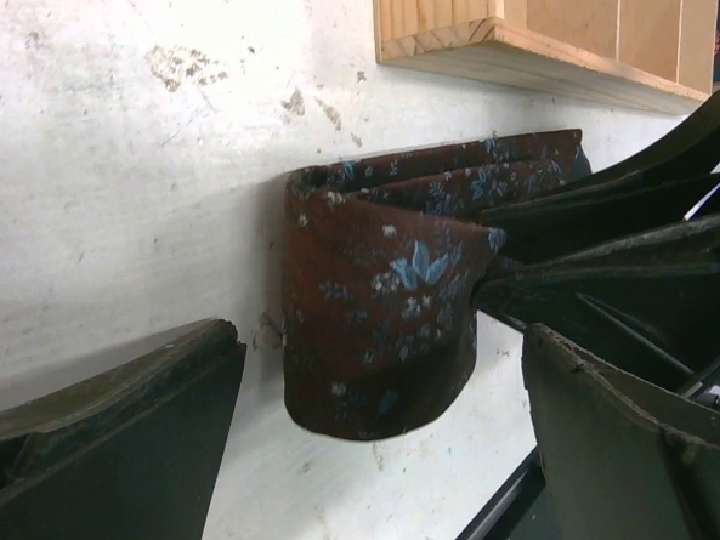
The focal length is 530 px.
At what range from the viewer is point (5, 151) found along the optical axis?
0.11 metres

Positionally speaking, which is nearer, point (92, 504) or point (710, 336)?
point (92, 504)

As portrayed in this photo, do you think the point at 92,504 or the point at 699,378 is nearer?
the point at 92,504

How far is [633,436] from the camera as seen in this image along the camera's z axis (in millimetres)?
74

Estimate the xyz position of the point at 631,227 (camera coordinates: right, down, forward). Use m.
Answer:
(0.116, -0.018, 0.216)

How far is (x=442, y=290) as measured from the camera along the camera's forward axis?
0.16 metres

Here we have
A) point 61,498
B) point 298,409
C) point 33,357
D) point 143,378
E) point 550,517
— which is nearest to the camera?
point 61,498

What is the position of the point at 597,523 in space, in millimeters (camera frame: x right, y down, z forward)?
(41, 44, 87)

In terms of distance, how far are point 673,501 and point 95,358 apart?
4.88 inches

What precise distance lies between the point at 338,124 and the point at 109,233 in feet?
0.27

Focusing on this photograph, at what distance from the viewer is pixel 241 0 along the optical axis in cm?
15.0

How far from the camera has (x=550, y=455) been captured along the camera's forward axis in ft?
0.38

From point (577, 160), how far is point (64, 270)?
0.27 metres

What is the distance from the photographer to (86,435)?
0.08 m

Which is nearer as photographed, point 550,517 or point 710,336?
point 710,336

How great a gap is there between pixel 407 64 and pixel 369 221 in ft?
0.28

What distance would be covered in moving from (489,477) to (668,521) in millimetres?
236

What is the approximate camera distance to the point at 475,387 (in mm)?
262

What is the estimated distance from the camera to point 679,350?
0.18 meters

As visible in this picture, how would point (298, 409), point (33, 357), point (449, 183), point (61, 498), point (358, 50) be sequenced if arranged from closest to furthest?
point (61, 498) < point (33, 357) < point (298, 409) < point (358, 50) < point (449, 183)

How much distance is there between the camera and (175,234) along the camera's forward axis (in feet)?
0.47

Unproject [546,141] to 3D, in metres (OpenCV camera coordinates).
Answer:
(0.101, -0.069, 0.276)
